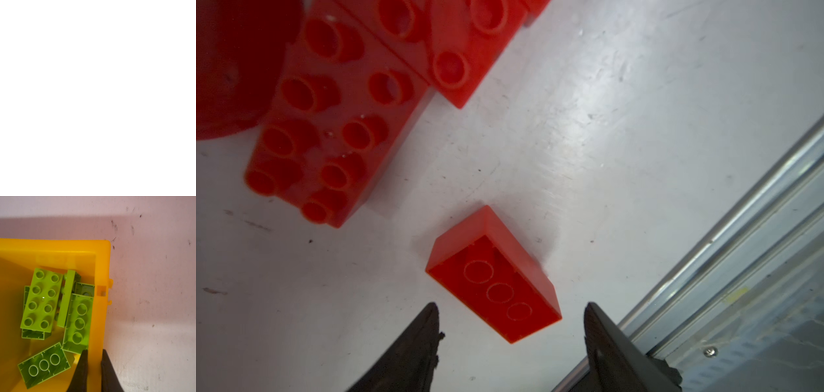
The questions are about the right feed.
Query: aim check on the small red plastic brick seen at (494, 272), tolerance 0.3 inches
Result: no
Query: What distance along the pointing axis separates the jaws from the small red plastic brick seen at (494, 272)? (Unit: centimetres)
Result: Something like 0.9 centimetres.
